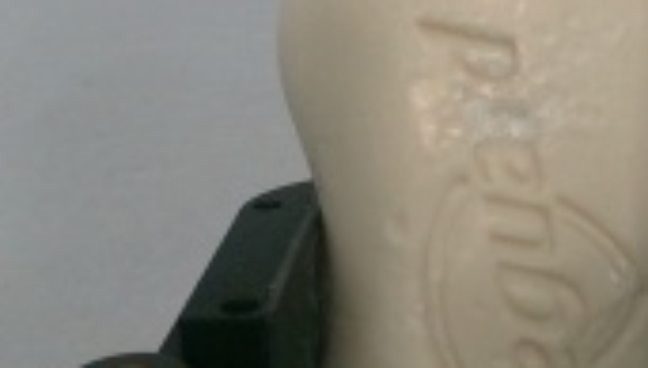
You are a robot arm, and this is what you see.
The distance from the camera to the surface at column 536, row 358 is 74 millimetres.
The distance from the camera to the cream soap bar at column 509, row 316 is 75 millimetres.
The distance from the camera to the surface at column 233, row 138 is 161 millimetres.
